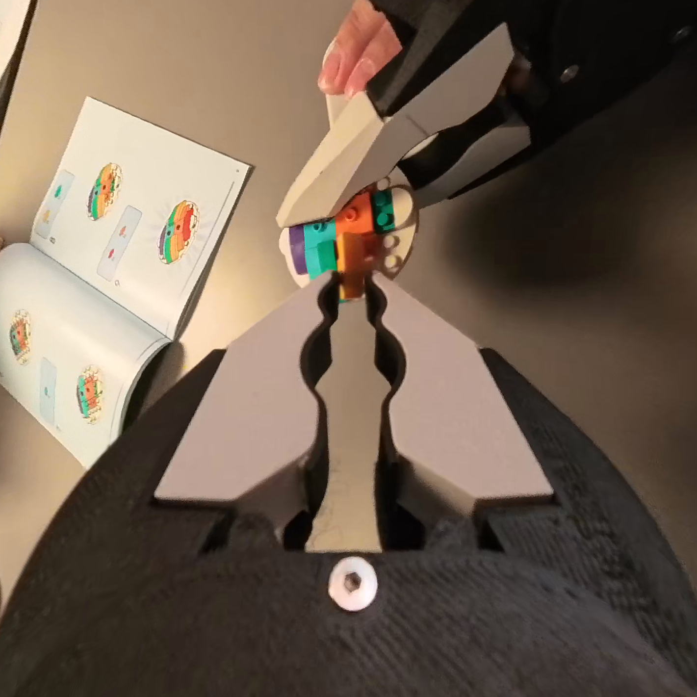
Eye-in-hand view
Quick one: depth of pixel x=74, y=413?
Pixel x=74, y=413 sits about 28.9 cm away.
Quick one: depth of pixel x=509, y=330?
Pixel x=509, y=330 sits about 19.3 cm away.
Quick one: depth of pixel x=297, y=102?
Pixel x=297, y=102 sits about 23.2 cm away.
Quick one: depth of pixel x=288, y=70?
Pixel x=288, y=70 sits about 23.3 cm away.
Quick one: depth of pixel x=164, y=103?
Pixel x=164, y=103 sits about 27.0 cm away.
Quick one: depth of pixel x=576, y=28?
Pixel x=576, y=28 sits about 10.2 cm away.
